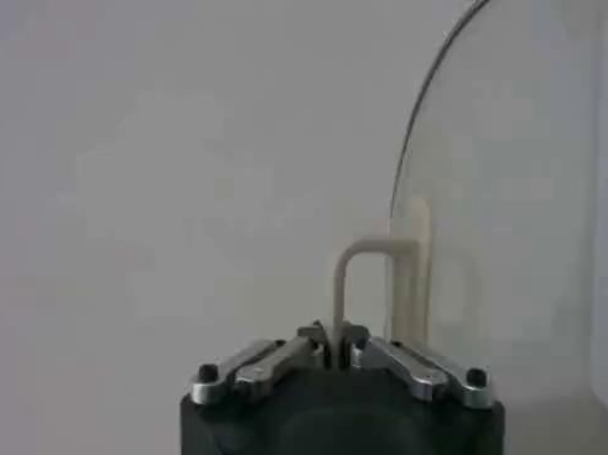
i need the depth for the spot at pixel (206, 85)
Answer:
Roughly 0.563 metres
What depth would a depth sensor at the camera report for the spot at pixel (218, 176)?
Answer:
Roughly 0.587 metres
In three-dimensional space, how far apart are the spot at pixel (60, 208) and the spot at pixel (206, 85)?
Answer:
Roughly 0.292 metres
